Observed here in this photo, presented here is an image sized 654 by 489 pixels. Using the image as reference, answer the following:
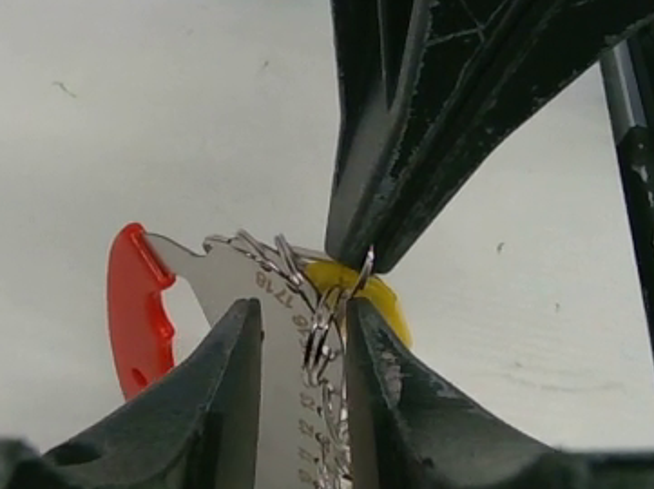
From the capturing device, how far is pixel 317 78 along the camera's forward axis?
401 millimetres

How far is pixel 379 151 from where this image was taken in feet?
0.388

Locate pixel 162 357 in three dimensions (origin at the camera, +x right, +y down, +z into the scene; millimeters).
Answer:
(-48, 33, 208)

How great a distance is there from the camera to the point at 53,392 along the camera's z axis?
276 millimetres

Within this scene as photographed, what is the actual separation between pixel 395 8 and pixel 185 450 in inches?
3.11

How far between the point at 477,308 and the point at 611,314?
0.066 metres

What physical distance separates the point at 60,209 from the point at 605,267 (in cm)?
26.5

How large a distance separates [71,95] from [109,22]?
6.3 cm

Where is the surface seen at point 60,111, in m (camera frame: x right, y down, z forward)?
(-0.138, -0.069, 0.360)

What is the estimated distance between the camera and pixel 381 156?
11.8cm

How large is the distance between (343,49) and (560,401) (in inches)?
8.67

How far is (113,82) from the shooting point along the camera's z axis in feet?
1.237

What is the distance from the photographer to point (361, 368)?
0.103m

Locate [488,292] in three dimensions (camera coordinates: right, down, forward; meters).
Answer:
(0.075, 0.022, 0.334)

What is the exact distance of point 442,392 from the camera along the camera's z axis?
3.75 inches

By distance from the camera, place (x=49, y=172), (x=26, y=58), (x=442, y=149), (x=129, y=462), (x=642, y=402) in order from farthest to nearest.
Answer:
(x=26, y=58), (x=49, y=172), (x=642, y=402), (x=442, y=149), (x=129, y=462)

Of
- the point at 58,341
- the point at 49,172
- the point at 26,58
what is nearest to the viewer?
the point at 58,341

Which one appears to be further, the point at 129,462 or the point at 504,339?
the point at 504,339

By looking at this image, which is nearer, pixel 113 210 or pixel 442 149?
pixel 442 149

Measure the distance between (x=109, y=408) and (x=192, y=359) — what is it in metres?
0.187

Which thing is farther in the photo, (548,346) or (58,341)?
(548,346)

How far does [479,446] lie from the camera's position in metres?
0.076

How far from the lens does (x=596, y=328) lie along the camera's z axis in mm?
331
